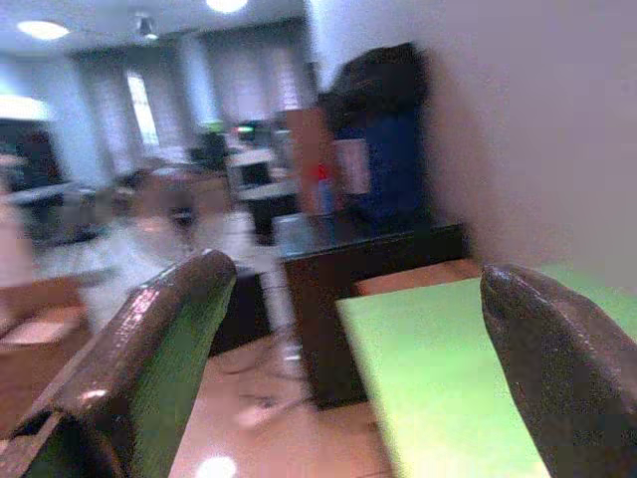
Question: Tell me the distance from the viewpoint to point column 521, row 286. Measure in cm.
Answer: 8.5 centimeters

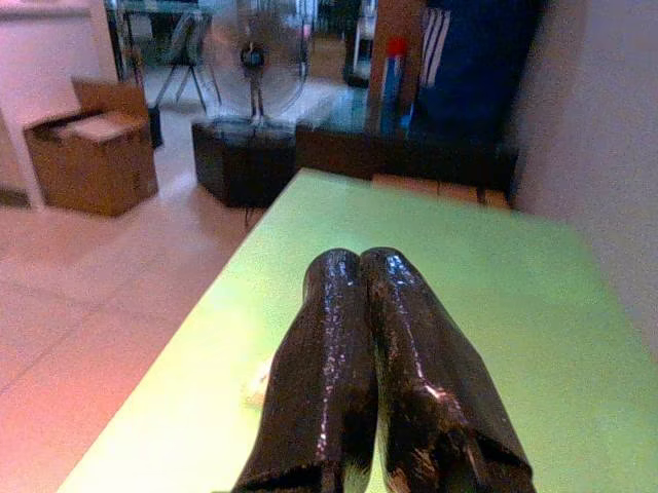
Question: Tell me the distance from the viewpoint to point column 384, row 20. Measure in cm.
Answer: 116.7 centimeters

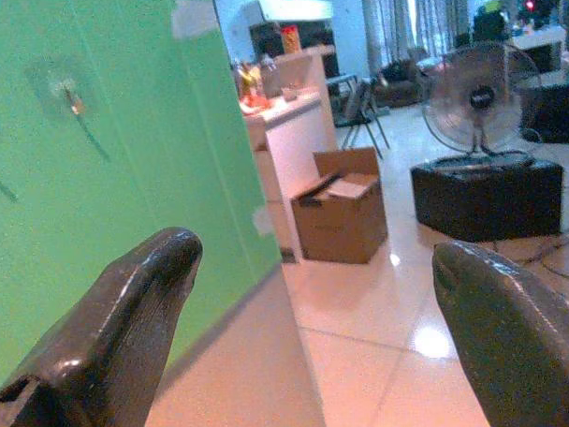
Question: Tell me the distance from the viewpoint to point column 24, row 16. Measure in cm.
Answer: 31.7 centimeters

